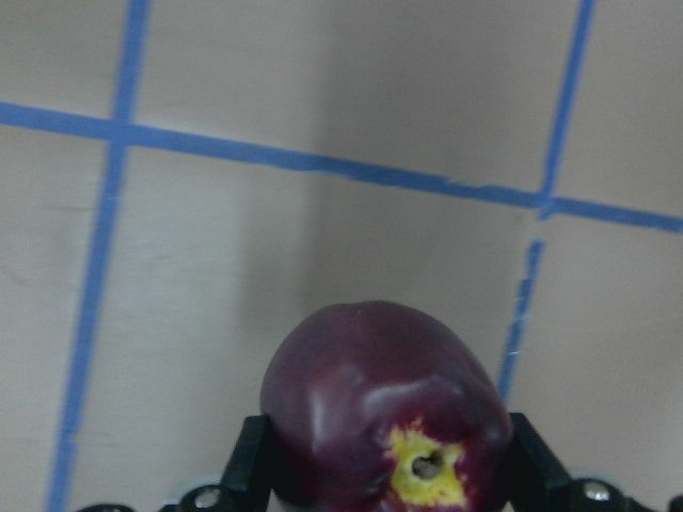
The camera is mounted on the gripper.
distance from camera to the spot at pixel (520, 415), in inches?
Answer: about 5.8 inches
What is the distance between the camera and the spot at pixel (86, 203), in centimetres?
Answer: about 23.0 centimetres
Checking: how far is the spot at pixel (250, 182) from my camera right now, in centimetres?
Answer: about 24.2 centimetres
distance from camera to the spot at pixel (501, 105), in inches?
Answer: about 10.3 inches
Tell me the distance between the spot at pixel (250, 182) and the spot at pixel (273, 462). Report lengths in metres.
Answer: about 0.140 metres
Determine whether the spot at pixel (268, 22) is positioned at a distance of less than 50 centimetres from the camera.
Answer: yes
